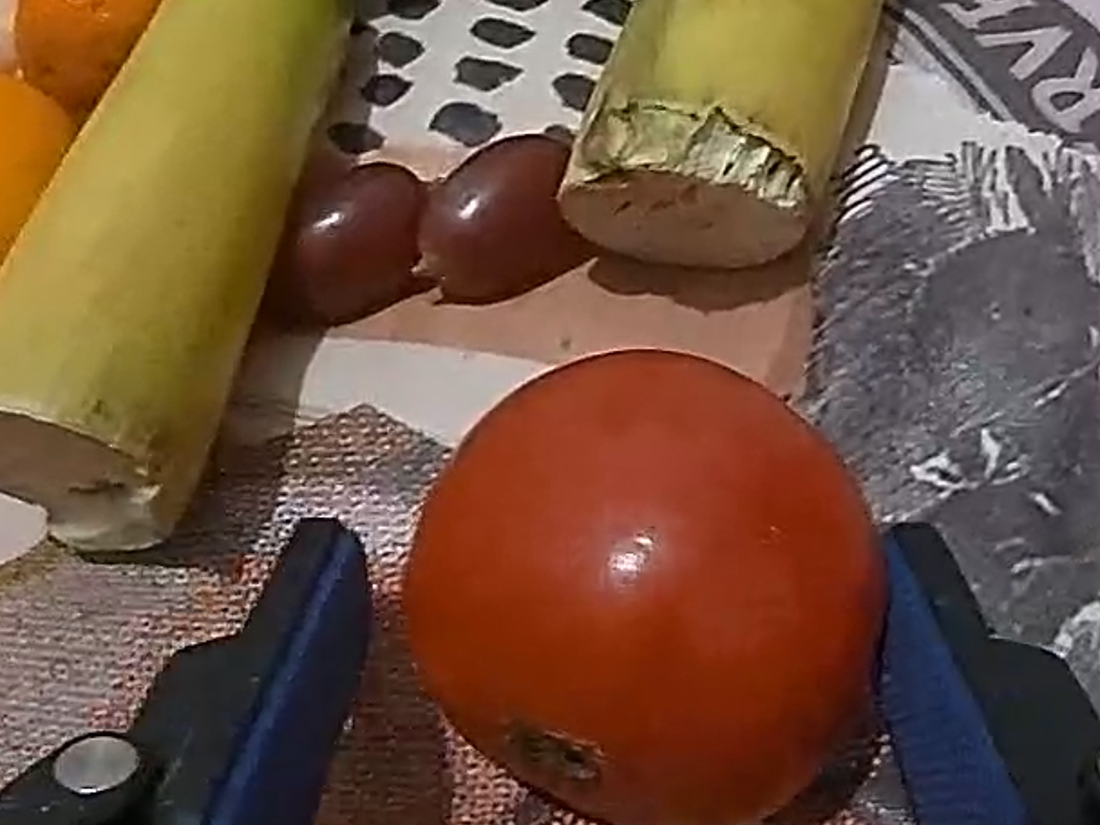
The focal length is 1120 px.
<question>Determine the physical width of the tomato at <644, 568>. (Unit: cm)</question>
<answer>around 5 centimetres</answer>
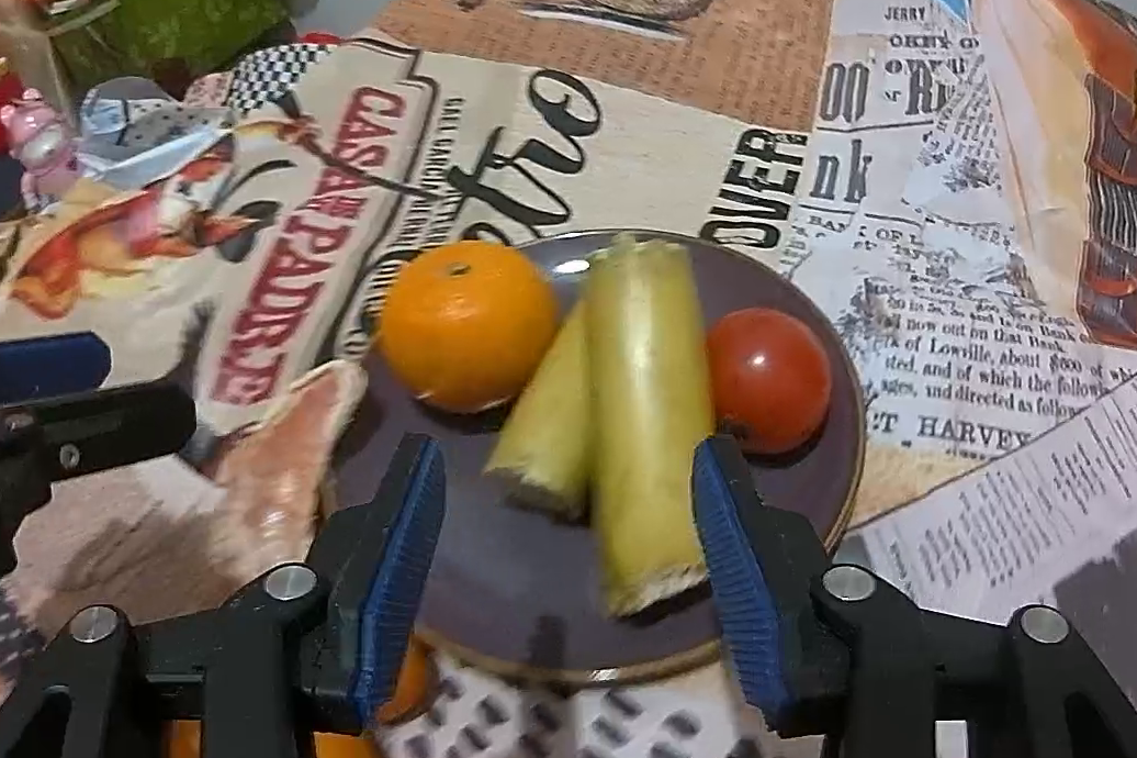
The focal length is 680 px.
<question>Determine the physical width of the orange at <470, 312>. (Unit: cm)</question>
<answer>around 6 centimetres</answer>
